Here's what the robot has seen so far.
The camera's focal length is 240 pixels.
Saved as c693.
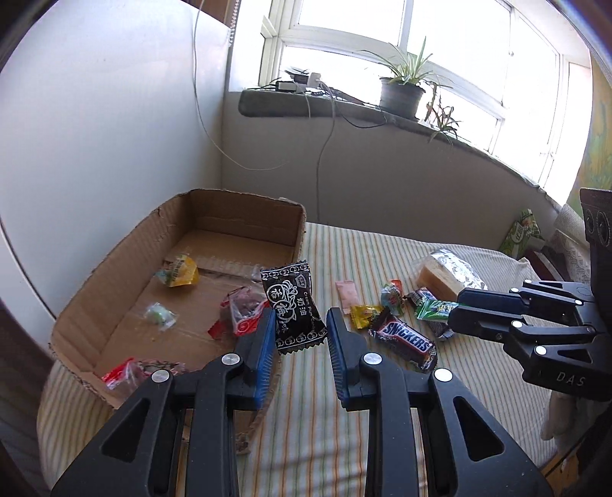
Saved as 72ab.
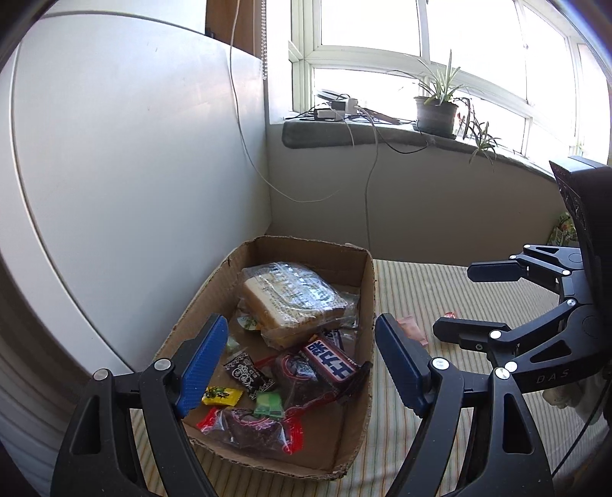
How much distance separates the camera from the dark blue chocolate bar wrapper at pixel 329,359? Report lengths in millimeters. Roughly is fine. about 182 millimeters
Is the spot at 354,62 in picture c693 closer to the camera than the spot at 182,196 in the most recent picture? no
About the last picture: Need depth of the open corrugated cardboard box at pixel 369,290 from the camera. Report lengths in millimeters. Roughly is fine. about 246 millimeters
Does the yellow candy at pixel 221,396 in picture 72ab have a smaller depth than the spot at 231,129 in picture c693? yes
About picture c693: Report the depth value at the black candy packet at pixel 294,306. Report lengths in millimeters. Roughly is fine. about 123 millimeters
